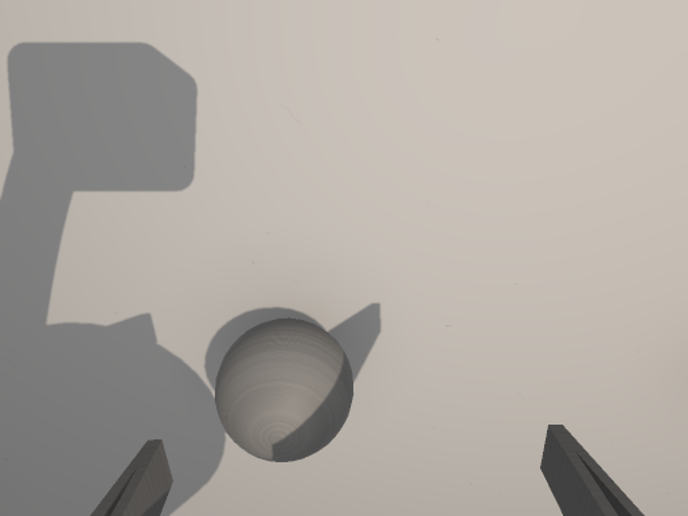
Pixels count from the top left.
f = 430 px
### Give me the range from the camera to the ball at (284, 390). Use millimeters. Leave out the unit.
149

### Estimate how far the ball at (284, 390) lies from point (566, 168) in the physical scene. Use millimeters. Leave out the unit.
139

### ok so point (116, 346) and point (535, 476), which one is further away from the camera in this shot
point (535, 476)

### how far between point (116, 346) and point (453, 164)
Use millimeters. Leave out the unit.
170

